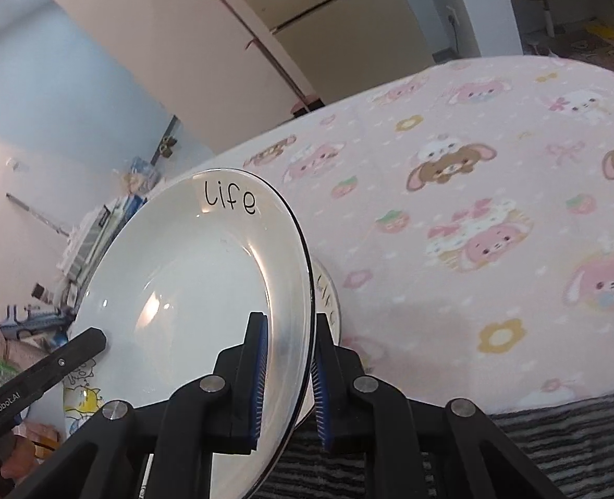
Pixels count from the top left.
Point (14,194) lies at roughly 1637 mm from the camera.
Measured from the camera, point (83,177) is 2243 mm away.
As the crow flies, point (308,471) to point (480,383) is 136 mm.
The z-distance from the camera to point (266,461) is 84 mm.
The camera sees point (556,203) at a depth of 210 mm.
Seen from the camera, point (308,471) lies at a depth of 194 mm.
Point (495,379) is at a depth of 179 mm.
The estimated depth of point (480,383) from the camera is 184 mm.
